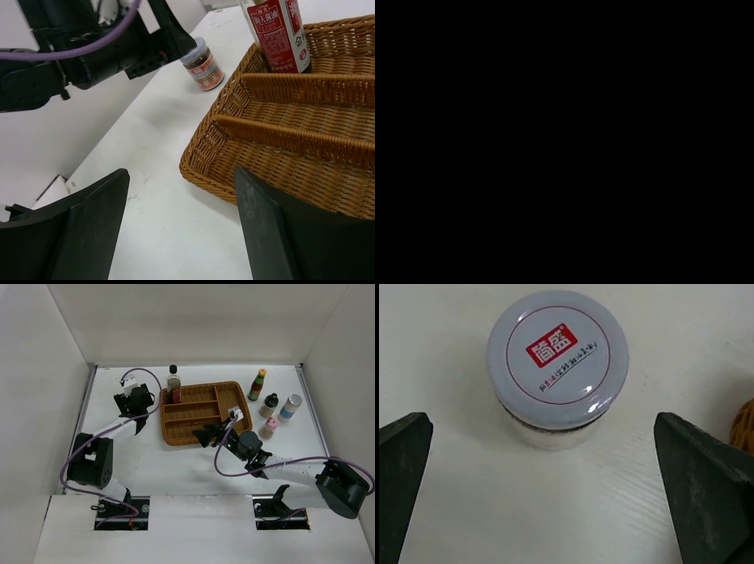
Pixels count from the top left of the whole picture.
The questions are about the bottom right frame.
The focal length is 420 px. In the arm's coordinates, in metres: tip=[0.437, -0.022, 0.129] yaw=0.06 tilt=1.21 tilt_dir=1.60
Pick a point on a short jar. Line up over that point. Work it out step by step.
Short jar: pixel (558, 354)
Going straight down, the gripper lands at: (532, 461)
Error right in the image ≈ 0.007 m
Error up in the image ≈ 0.034 m
Image right, in the arm's axes = (cos(yaw), sin(yaw)) = (cos(0.06), sin(0.06)) = (0.998, 0.060)
Image up, in the arm's axes = (-sin(yaw), cos(yaw)) = (-0.060, 0.998)
Move = error right × image right + error up × image up = 0.007 × (0.998, 0.060) + 0.034 × (-0.060, 0.998) = (0.005, 0.034) m
Goal = tip + move = (0.437, -0.022) + (0.005, 0.034) = (0.442, 0.012) m
Distance to move = √(0.005² + 0.034²) = 0.034 m
Lined up before moving (within 0.02 m)? 0.034 ≥ 0.02, so no
